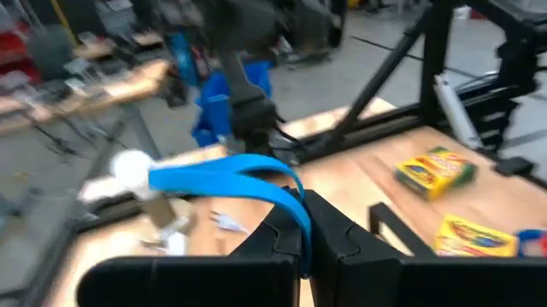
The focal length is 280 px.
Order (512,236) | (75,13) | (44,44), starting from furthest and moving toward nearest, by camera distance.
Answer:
1. (75,13)
2. (44,44)
3. (512,236)

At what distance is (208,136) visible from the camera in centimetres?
186.5

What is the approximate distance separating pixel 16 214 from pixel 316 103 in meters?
2.565

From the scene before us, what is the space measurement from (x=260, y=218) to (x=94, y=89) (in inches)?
66.25

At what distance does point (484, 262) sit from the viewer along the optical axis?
3.5cm

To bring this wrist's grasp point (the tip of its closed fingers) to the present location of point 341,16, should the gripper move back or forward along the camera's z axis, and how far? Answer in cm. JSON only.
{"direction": "forward", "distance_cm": 18.3}

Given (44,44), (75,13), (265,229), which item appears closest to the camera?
(265,229)

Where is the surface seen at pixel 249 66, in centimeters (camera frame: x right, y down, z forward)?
(-17.7, -59.3, 184.0)

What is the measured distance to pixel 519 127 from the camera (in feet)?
6.130

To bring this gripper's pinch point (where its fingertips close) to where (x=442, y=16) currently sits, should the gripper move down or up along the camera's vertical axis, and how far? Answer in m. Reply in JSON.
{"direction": "up", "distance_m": 0.256}

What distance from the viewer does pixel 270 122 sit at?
49.1cm

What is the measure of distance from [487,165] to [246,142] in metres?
0.413

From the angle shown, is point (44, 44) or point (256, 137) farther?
point (44, 44)

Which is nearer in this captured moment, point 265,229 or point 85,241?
point 265,229

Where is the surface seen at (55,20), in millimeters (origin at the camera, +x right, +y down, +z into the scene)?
(-2506, -1536, 3109)

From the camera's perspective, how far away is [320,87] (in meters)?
2.976

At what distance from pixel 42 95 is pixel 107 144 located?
1064 millimetres

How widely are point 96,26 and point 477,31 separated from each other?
4.838 metres

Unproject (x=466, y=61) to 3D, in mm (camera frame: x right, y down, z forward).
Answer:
(2063, -1021, 2966)

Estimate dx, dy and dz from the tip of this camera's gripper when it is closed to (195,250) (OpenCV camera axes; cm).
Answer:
(-13.4, 12.7, 31.6)

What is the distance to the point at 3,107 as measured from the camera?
160.6 centimetres

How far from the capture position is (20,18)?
3050mm

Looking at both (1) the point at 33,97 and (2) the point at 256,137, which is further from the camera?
(1) the point at 33,97

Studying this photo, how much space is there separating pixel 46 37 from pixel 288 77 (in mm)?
2535

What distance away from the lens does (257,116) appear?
476mm

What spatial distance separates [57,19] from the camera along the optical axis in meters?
3.105

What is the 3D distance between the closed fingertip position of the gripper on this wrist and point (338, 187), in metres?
0.386
